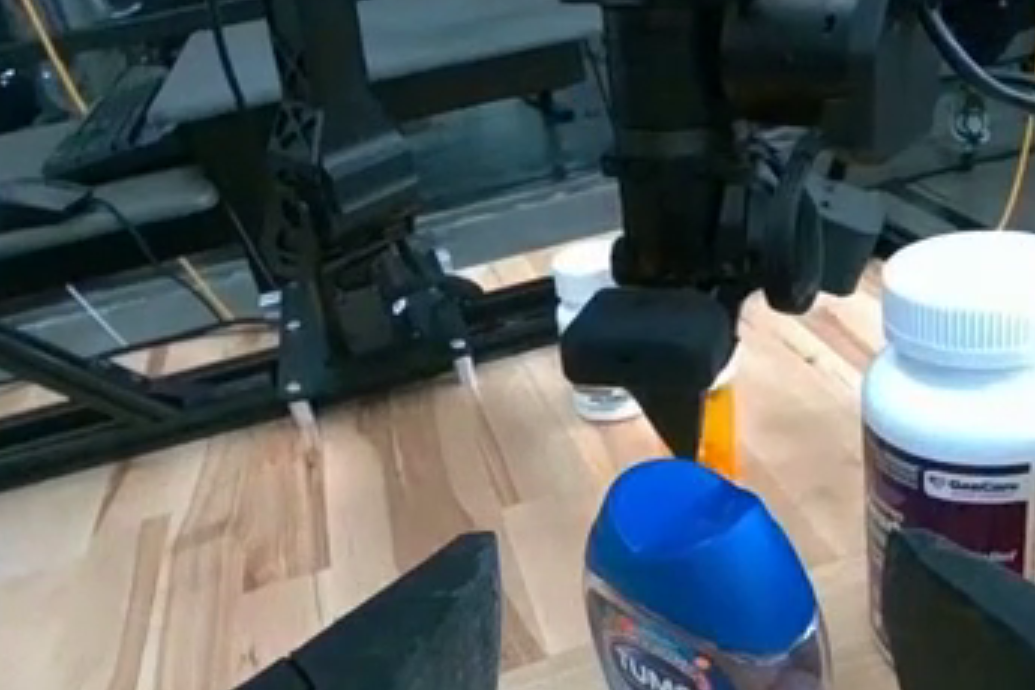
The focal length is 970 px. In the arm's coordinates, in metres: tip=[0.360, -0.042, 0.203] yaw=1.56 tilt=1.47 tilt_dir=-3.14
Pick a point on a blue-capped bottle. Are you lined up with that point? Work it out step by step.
Blue-capped bottle: pixel (700, 598)
Spot straight below the gripper: below the picture
Offset right in the picture ~ -0.003 m
Offset up in the picture ~ 0.096 m
Picture right, in the arm's axes = (cos(yaw), sin(yaw)) = (cos(1.56), sin(1.56)) = (0.011, 1.000)
Picture up, in the arm's axes = (-sin(yaw), cos(yaw)) = (-1.000, 0.011)
Move = offset right * picture right + offset up * picture up = -0.003 * (0.011, 1.000) + 0.096 * (-1.000, 0.011) = (-0.096, -0.002) m
Goal = tip + move = (0.360, -0.042) + (-0.096, -0.002) = (0.264, -0.044) m
Length of the move = sqrt((-0.096)**2 + (-0.002)**2) = 0.096 m
Lined up (within 0.02 m)? 0.096 >= 0.02, so no
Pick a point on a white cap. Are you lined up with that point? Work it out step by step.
White cap: pixel (988, 292)
Spot straight below the gripper: below the picture
Offset right in the picture ~ 0.078 m
Offset up in the picture ~ 0.136 m
Picture right, in the arm's axes = (cos(yaw), sin(yaw)) = (cos(1.56), sin(1.56)) = (0.011, 1.000)
Picture up, in the arm's axes = (-sin(yaw), cos(yaw)) = (-1.000, 0.011)
Move = offset right * picture right + offset up * picture up = 0.078 * (0.011, 1.000) + 0.136 * (-1.000, 0.011) = (-0.135, 0.079) m
Goal = tip + move = (0.360, -0.042) + (-0.135, 0.079) = (0.225, 0.037) m
Length of the move = sqrt((-0.135)**2 + 0.079**2) = 0.156 m
Lined up (within 0.02 m)? 0.156 >= 0.02, so no
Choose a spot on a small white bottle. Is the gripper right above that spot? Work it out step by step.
Small white bottle: pixel (580, 265)
Spot straight below the gripper: below the picture
Offset right in the picture ~ -0.045 m
Offset up in the picture ~ 0.412 m
Picture right, in the arm's axes = (cos(yaw), sin(yaw)) = (cos(1.56), sin(1.56)) = (0.011, 1.000)
Picture up, in the arm's axes = (-sin(yaw), cos(yaw)) = (-1.000, 0.011)
Move = offset right * picture right + offset up * picture up = -0.045 * (0.011, 1.000) + 0.412 * (-1.000, 0.011) = (-0.412, -0.040) m
Goal = tip + move = (0.360, -0.042) + (-0.412, -0.040) = (-0.052, -0.082) m
Length of the move = sqrt((-0.412)**2 + (-0.040)**2) = 0.414 m
Lined up (within 0.02 m)? 0.414 >= 0.02, so no
